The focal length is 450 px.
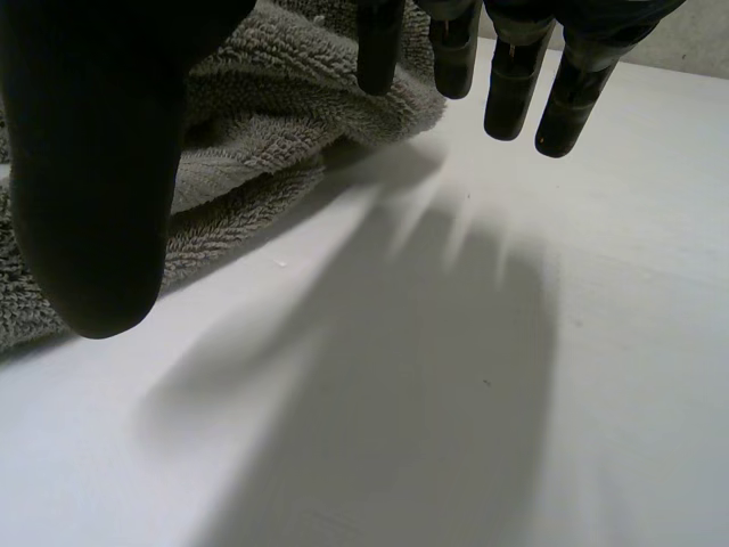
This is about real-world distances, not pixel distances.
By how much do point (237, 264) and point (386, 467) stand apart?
100mm

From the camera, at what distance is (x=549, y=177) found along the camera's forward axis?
27.3 cm

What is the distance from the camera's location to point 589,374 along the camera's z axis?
0.148 meters

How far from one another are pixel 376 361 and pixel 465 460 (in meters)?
0.041

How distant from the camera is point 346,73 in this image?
0.189 m

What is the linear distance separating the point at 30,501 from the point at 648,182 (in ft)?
1.082

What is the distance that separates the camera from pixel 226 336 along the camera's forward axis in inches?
5.91

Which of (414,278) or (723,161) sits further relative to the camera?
(723,161)

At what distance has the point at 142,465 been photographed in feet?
0.376

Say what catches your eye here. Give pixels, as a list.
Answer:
- towel (263, 103)

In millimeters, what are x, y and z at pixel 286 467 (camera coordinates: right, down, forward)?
(-19, 52, 116)

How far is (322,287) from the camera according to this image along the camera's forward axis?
0.174 m

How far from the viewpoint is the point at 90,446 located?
117 millimetres

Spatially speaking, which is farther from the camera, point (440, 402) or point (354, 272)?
point (354, 272)

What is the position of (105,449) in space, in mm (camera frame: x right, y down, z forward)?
(-67, 47, 117)

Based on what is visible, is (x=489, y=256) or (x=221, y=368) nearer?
(x=221, y=368)

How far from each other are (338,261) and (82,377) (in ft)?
0.324

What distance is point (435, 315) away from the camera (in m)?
0.166
